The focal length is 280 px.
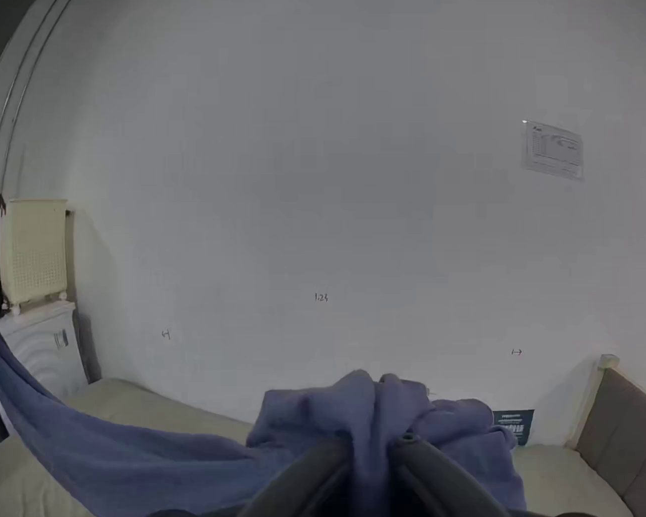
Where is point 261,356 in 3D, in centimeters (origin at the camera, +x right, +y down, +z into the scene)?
(-21.0, 31.5, 88.9)

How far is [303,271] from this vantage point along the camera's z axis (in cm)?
83.6

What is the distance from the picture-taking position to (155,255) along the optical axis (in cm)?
98.5

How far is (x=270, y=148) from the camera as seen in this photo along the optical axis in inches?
33.20

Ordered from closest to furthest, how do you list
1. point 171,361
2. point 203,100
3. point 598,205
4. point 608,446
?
point 608,446
point 598,205
point 203,100
point 171,361

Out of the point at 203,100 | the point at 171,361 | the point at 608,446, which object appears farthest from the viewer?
the point at 171,361

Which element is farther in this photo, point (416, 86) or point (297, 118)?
point (297, 118)

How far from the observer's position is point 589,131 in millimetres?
583

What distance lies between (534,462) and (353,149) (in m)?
1.116

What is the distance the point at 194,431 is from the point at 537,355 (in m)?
1.172

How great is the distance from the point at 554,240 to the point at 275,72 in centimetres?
102.7

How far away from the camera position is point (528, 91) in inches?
24.97

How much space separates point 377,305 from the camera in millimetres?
788

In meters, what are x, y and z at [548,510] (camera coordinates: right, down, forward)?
(0.528, 0.616, 0.339)

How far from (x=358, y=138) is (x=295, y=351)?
0.667 metres

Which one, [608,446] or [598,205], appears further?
[598,205]

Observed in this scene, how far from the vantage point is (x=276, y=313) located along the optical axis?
86.6 centimetres

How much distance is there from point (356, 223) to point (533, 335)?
2.106ft

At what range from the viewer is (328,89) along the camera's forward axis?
790 mm

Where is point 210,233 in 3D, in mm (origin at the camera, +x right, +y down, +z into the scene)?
(-375, -90, 910)

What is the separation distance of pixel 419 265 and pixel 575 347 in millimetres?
608

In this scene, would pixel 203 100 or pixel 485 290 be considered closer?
pixel 485 290

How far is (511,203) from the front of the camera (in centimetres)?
67.7
